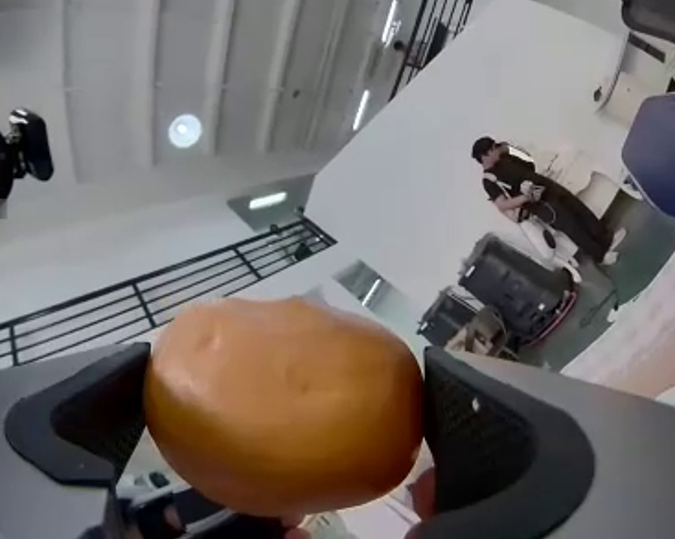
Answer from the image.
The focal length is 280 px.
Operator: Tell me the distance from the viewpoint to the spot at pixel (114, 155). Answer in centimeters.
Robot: Roughly 332.5 cm.
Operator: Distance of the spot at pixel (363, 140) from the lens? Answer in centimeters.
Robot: Roughly 343.0 cm.
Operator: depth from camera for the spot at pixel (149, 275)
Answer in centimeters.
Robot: Roughly 262.0 cm.
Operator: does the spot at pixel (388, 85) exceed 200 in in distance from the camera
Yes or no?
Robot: Yes.
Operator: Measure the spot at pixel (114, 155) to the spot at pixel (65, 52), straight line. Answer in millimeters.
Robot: Roughly 1819 mm.
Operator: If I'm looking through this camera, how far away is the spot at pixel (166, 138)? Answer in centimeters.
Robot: Roughly 390.1 cm.
